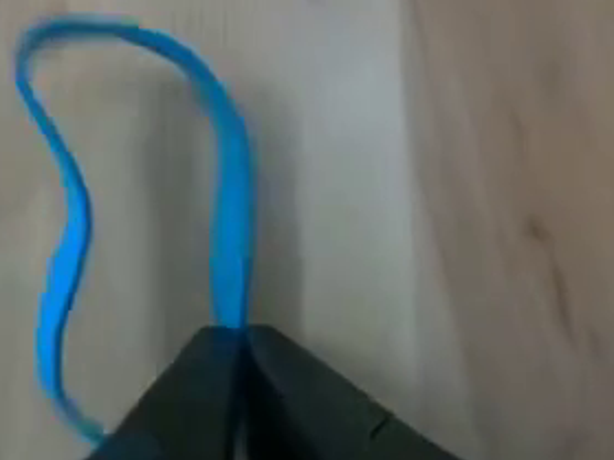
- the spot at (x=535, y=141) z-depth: 11.8 centimeters
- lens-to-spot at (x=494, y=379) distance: 11.1 centimeters
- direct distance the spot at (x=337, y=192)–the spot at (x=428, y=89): 2.2 centimeters
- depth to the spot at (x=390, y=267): 11.4 centimeters
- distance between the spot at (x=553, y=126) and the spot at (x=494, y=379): 4.0 centimeters
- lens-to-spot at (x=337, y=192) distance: 11.6 centimeters
